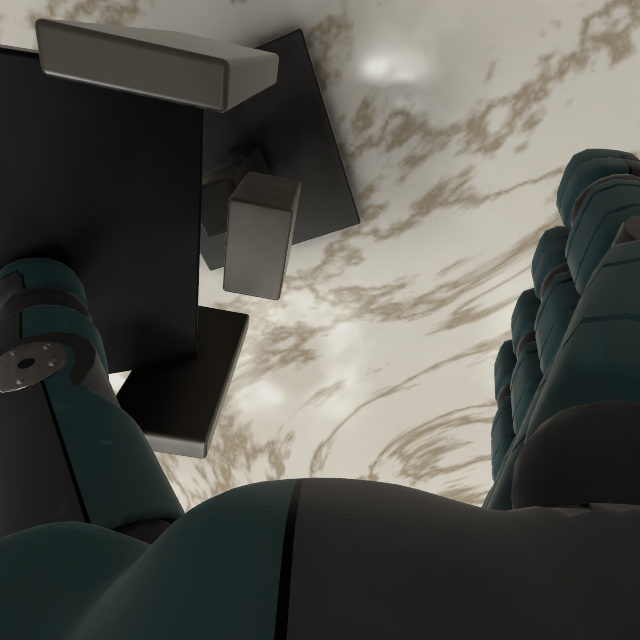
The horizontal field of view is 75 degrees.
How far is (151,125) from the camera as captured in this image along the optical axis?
0.521 ft

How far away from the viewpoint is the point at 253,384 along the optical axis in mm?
459

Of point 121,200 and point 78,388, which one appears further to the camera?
point 121,200

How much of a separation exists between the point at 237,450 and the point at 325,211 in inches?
12.92

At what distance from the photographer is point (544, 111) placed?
0.303 meters

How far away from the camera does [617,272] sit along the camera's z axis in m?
0.074

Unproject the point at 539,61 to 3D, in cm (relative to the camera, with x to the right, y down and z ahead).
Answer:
(15.1, -17.7, 28.6)

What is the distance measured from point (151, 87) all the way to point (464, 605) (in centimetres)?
12.9

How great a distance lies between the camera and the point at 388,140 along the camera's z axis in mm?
317

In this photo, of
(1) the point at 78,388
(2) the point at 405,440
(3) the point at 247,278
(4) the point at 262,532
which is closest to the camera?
(4) the point at 262,532

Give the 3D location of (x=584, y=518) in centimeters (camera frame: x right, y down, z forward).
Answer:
(2.5, 1.9, 3.9)

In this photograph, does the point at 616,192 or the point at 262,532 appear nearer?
the point at 262,532

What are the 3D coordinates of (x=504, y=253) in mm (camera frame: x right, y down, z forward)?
(161, -58, 364)

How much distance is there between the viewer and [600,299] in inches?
2.68

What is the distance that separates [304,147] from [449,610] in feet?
1.054

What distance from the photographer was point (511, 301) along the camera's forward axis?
39.0 cm

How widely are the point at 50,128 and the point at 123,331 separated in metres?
0.092

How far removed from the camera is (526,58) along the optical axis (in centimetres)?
28.6

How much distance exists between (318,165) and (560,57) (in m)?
0.179

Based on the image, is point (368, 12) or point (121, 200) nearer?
point (121, 200)

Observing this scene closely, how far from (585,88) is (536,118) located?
0.113 ft

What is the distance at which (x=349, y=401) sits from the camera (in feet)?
1.533

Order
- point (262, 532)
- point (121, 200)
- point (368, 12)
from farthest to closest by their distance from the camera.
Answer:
point (368, 12) > point (121, 200) > point (262, 532)
